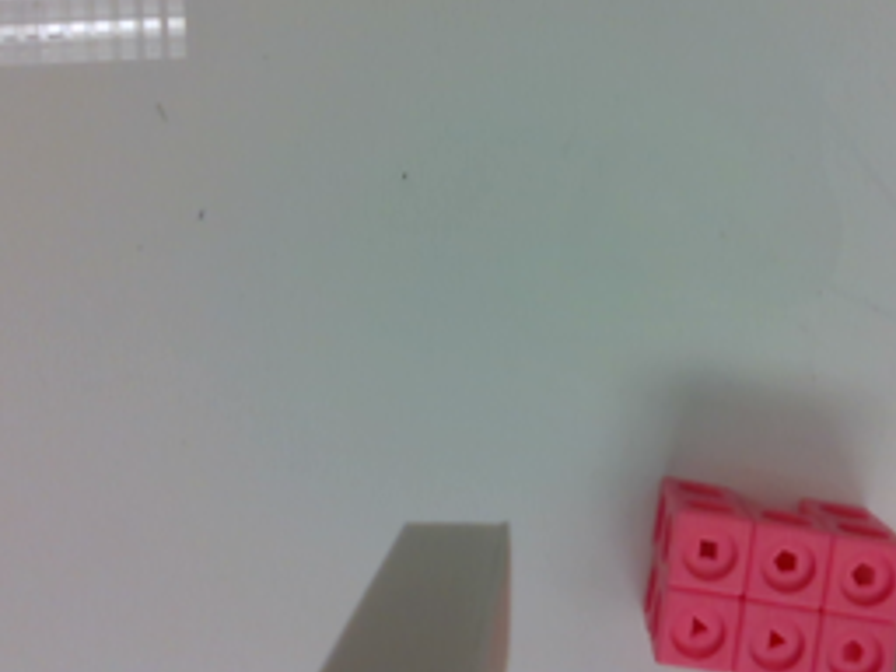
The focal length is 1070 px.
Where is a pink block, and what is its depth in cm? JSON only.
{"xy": [775, 652], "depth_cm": 27.0}
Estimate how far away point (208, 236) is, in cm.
30.4
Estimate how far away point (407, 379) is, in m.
0.305
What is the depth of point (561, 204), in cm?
30.4
